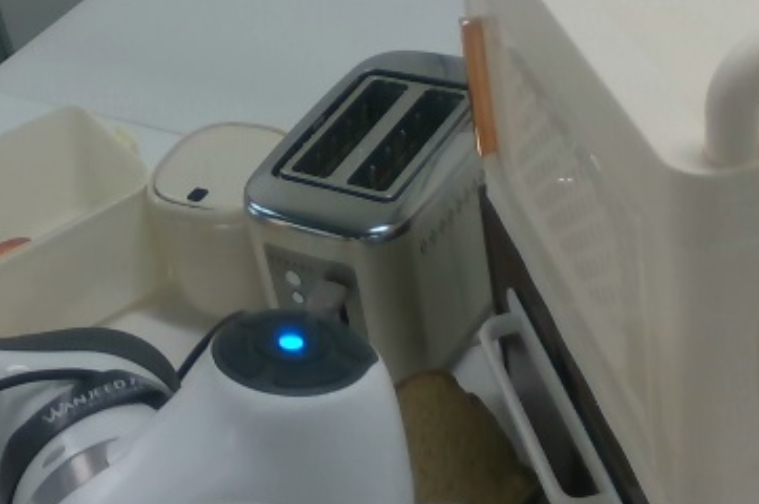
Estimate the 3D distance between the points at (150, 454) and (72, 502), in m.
0.04
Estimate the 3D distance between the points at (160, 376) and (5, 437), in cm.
8.1
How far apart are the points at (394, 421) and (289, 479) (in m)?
0.06
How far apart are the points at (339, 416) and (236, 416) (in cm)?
4.2
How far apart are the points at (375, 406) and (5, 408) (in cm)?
18.0
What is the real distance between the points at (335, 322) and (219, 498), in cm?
9.4
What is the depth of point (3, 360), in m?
0.61
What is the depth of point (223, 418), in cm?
52.4
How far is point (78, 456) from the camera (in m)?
0.55
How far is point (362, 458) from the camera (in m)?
0.53
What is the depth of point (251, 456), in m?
0.52
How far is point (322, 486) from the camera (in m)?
0.53
